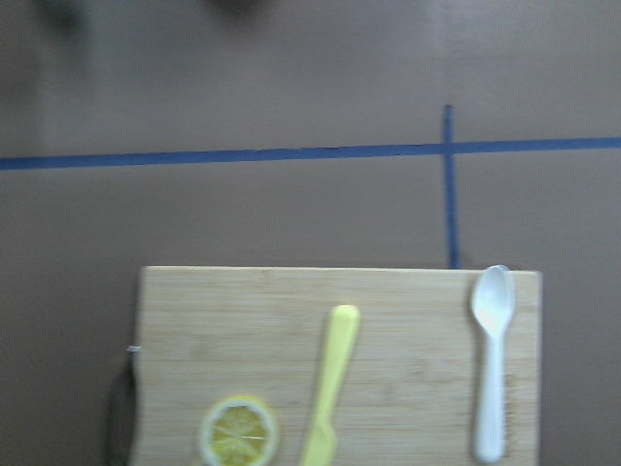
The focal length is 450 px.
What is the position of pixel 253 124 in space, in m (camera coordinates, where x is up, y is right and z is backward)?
(0.095, -0.049, -0.388)

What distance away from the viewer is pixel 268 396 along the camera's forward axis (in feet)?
1.183

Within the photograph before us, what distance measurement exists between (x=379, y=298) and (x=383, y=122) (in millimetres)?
154

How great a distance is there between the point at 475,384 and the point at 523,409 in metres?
0.047

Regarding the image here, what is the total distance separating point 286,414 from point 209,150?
8.90 inches

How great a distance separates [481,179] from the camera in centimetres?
40.6

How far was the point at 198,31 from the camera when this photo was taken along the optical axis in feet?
1.272

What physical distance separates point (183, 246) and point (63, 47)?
19.5 centimetres

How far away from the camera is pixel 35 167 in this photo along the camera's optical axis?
369mm

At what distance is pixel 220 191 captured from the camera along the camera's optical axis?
0.382 metres

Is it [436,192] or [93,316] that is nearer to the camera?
[93,316]

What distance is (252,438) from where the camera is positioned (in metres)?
0.352

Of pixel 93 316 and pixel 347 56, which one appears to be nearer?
pixel 93 316

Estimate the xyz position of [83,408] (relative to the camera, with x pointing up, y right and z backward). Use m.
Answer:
(-0.139, -0.182, -0.362)

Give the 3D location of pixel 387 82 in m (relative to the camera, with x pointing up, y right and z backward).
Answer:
(0.136, 0.068, -0.401)

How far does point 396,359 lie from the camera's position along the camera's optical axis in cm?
37.5

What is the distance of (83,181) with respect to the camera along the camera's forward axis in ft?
1.221

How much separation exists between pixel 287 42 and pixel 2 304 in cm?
32.1

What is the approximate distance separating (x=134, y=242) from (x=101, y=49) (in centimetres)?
16.6

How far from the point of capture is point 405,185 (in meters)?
0.399

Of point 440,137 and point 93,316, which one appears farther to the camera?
point 440,137
